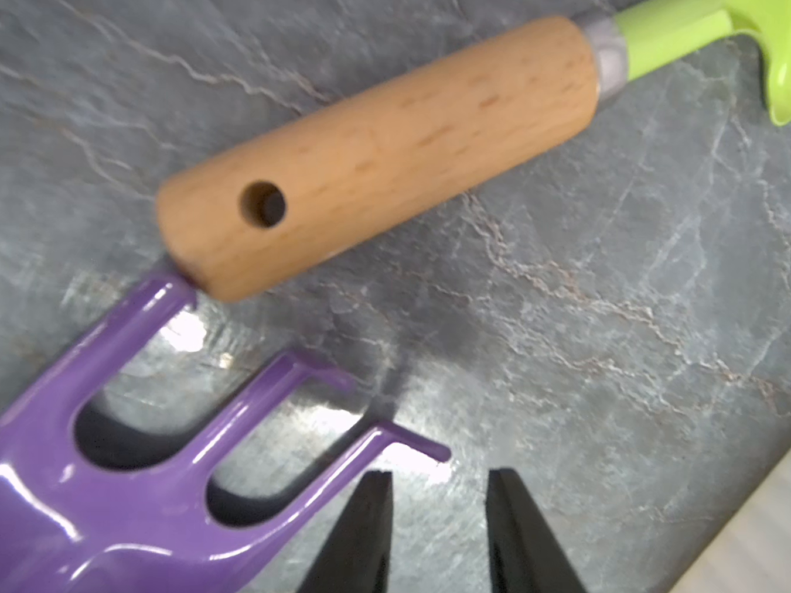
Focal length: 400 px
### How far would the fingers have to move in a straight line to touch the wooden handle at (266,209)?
roughly 72 mm

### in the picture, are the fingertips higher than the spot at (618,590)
yes

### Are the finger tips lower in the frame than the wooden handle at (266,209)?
yes

